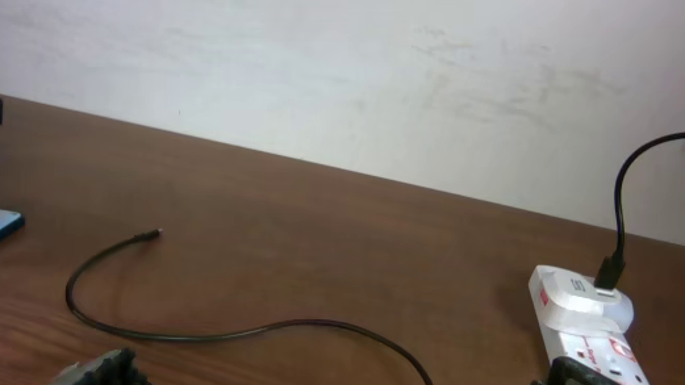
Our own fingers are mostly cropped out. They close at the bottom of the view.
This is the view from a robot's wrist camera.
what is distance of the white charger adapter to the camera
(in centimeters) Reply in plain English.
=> Looking through the camera, the white charger adapter is about 34 cm away.
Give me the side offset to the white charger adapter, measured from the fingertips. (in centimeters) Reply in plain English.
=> The left/right displacement of the white charger adapter relative to the tool tip is 19 cm to the right.
